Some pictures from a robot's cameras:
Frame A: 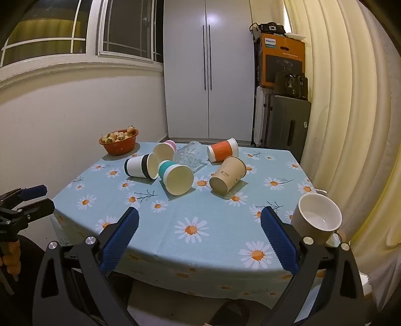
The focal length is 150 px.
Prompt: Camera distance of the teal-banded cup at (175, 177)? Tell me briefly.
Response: Estimated at 0.352 meters.

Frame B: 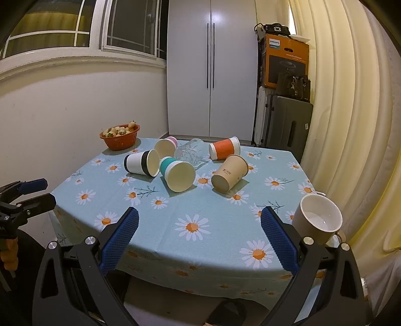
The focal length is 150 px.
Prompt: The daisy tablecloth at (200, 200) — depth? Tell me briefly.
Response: Roughly 0.345 meters.

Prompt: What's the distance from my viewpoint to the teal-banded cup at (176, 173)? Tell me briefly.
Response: 0.348 meters.

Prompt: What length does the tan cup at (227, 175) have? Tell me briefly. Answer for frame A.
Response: 0.106 meters end to end.

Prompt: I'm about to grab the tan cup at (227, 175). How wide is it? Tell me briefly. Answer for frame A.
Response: Close to 0.057 meters.

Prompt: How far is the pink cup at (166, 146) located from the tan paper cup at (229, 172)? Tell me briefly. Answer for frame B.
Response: About 0.237 meters apart.

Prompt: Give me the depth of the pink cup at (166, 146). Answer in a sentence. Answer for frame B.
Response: Its depth is about 0.487 meters.

